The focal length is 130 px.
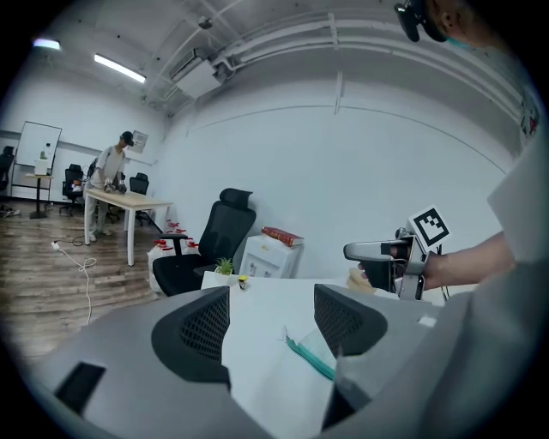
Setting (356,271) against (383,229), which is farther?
(383,229)

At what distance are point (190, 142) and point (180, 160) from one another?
1.294 ft

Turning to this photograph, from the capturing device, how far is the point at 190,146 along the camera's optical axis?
1965mm

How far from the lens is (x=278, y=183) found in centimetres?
113.3

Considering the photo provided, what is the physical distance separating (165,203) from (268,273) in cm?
202.1

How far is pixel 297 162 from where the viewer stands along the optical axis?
3.500ft

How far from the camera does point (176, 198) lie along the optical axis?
1984 millimetres

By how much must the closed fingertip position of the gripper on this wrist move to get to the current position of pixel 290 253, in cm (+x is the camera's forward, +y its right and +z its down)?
(68.0, 8.9, 14.9)

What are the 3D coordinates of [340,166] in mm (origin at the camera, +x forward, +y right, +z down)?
(909, 508, -422)

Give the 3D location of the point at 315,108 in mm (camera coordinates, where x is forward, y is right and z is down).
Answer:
(1011, 397, -1105)

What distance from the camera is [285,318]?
1.091 ft

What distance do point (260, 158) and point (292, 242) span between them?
0.916m

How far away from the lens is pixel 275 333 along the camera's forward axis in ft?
0.884

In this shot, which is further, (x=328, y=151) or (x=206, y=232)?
(x=206, y=232)

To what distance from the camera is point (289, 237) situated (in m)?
0.837

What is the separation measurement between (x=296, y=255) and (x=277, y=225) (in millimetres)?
298

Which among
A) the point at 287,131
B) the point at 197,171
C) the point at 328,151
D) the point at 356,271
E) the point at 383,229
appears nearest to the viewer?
the point at 356,271

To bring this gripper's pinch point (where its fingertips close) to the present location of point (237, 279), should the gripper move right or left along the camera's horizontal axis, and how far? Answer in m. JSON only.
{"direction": "left", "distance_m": 0.152}

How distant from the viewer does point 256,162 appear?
125.5 cm

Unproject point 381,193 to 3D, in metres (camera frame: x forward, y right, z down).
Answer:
(0.773, 0.765, -0.198)

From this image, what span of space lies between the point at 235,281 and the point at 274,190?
34.28 inches

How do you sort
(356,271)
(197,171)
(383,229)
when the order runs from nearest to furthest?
(356,271), (383,229), (197,171)

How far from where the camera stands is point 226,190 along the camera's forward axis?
46.16 inches

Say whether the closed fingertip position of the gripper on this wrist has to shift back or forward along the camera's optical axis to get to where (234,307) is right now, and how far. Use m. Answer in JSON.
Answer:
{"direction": "forward", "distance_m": 0.218}

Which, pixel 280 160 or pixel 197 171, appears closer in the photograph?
pixel 280 160

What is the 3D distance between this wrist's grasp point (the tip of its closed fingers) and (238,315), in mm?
298

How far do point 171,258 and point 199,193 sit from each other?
3.396 ft
